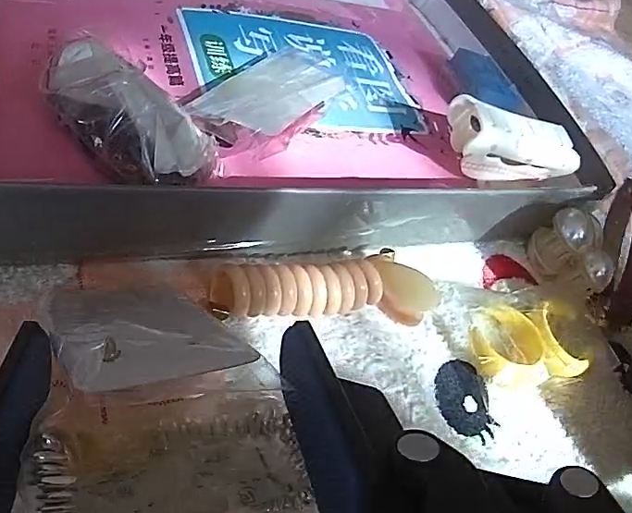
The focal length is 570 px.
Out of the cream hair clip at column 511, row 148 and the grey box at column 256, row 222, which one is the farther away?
The cream hair clip
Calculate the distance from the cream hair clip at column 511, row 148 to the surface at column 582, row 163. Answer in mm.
73 mm
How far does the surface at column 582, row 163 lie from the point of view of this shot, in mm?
294 mm
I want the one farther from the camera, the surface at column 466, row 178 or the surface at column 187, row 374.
The surface at column 466, row 178
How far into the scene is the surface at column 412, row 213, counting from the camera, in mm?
211 mm
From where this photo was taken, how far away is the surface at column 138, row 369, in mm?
121 mm
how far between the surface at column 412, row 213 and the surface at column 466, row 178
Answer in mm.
84 mm
